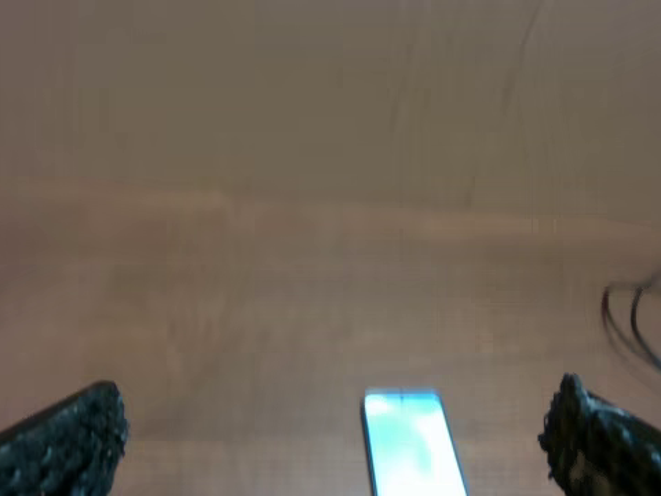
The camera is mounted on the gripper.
Measured from the camera, the spot at x=460, y=248 is twenty-four inches away.
Of the spot at x=19, y=217 and the spot at x=404, y=371, the one nearer the lens is the spot at x=404, y=371.
Relative to the camera, the spot at x=419, y=396 sits at a depth of sixteen inches.
